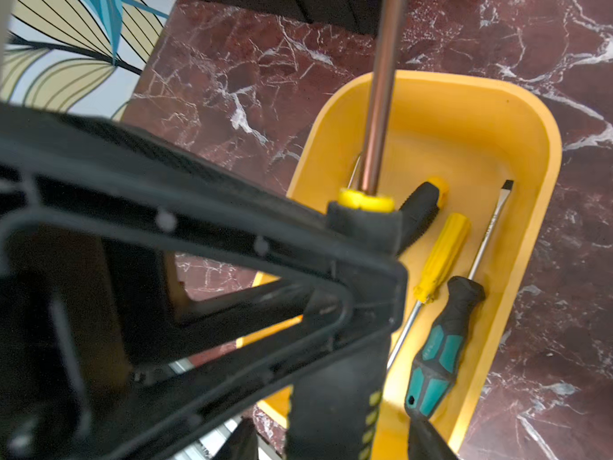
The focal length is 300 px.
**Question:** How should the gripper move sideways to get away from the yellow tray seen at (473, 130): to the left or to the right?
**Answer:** Left.

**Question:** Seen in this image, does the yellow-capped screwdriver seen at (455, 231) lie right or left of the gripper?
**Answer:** Right.

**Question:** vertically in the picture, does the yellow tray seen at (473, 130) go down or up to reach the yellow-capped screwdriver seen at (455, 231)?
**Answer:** Down.

